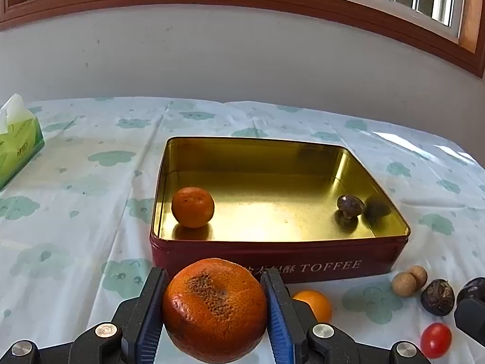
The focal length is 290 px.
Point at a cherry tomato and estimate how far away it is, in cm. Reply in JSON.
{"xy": [437, 336], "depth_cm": 16.1}
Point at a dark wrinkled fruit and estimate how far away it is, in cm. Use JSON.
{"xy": [437, 298], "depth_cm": 19.6}
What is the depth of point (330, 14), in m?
0.56
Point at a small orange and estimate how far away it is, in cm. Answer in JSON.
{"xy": [192, 207], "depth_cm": 26.5}
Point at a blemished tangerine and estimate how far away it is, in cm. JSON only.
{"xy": [212, 303], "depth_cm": 9.4}
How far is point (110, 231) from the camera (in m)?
0.27
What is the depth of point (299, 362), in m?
0.07
